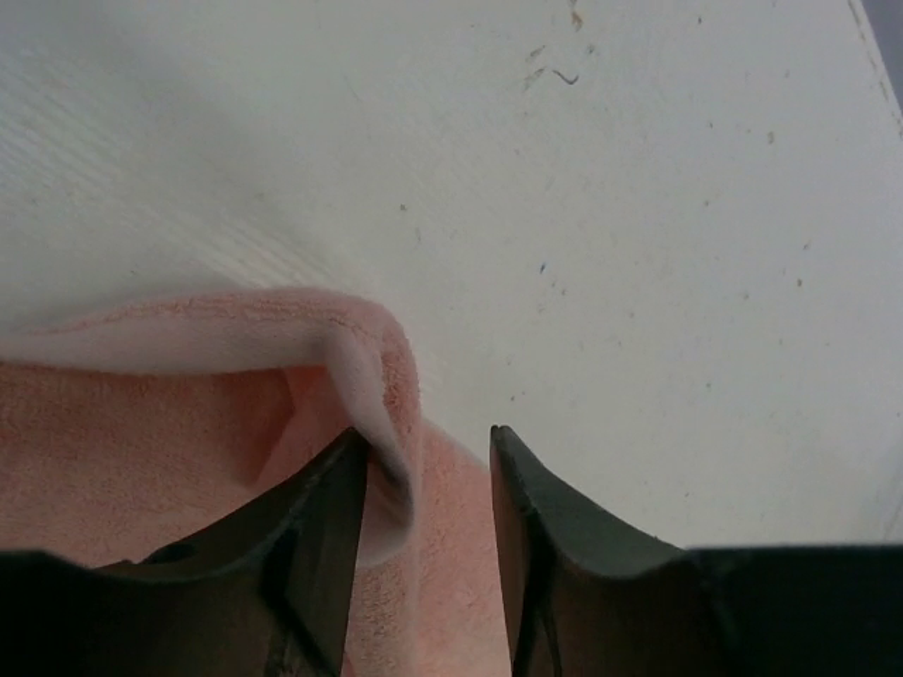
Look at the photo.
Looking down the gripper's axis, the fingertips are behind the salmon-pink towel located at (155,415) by 1.7 cm.
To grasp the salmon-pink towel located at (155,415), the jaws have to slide left.
